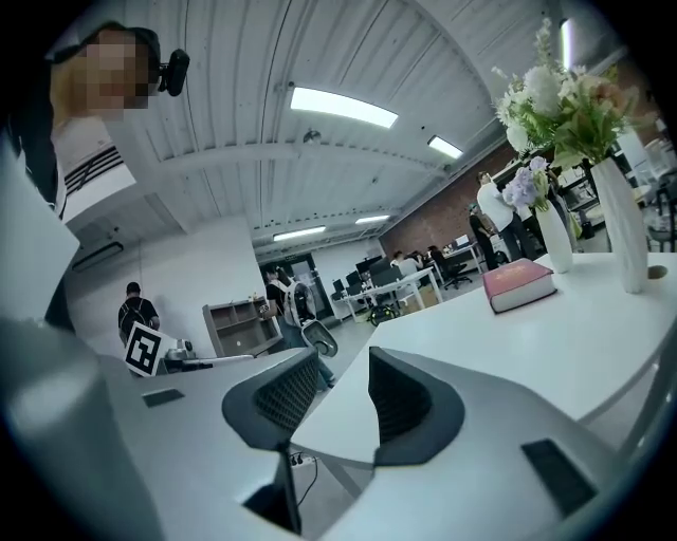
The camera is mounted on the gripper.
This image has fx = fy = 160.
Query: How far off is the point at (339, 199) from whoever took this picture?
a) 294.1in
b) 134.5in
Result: b
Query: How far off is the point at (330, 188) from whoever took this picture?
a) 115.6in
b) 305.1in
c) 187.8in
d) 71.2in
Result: a
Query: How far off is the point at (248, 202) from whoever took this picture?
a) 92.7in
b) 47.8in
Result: a
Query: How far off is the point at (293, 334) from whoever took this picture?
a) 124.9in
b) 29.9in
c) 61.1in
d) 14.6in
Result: c
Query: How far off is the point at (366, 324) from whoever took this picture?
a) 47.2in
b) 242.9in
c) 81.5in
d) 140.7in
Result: d
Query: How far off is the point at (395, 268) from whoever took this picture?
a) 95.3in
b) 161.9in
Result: a
